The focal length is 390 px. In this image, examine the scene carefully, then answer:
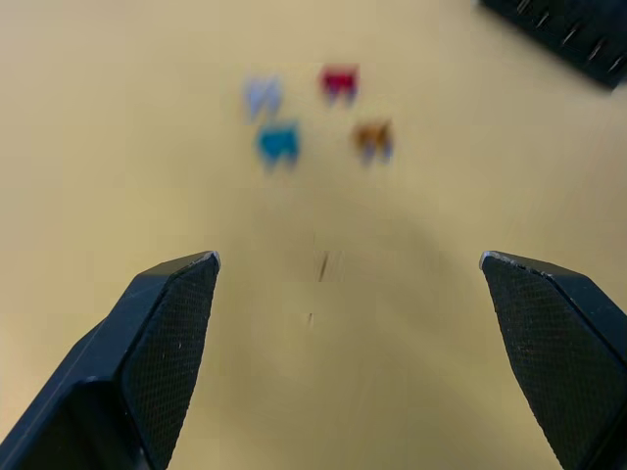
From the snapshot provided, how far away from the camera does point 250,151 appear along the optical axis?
189 millimetres

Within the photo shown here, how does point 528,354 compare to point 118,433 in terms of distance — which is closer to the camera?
point 118,433

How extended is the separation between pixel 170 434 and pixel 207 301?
0.104 ft

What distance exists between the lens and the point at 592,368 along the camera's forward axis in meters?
0.062

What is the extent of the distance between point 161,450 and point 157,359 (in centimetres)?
1.7

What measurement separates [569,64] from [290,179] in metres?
0.202

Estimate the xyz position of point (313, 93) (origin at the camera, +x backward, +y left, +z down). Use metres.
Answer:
(-0.209, -0.001, -0.079)

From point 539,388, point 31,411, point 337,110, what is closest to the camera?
point 31,411

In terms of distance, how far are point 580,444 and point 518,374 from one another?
2.3 cm

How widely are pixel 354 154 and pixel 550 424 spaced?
143 mm

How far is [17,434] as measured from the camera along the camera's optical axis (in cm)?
5.1

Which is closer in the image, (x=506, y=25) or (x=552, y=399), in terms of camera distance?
(x=552, y=399)

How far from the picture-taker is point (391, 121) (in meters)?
0.203

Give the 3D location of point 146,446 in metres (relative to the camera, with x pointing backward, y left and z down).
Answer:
(-0.062, 0.027, 0.034)

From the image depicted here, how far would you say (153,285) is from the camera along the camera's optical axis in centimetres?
7.1

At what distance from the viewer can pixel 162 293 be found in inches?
2.76

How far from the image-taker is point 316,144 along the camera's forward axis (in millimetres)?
193

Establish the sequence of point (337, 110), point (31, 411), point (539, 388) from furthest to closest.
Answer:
point (337, 110), point (539, 388), point (31, 411)

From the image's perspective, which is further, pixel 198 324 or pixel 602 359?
pixel 198 324

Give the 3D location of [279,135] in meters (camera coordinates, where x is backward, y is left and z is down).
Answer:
(-0.195, 0.016, -0.052)

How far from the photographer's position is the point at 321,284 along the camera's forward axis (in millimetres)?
151

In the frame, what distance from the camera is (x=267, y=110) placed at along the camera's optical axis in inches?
7.96

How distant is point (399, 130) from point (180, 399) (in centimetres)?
16.8
